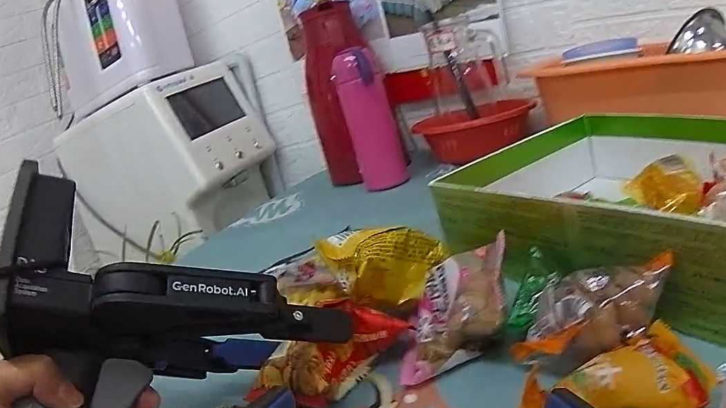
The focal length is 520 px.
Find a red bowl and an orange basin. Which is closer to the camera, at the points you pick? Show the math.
Red bowl: pixel (474, 128), depth ≈ 65.0 cm
Orange basin: pixel (659, 86), depth ≈ 45.7 cm
Comparison: 45.7 < 65.0
Answer: orange basin
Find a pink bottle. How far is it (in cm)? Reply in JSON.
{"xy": [367, 124], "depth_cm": 65.6}
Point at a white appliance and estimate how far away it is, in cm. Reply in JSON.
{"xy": [172, 124], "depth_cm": 76.2}
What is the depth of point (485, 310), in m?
0.27
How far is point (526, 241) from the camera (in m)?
0.32
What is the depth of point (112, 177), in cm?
85.8
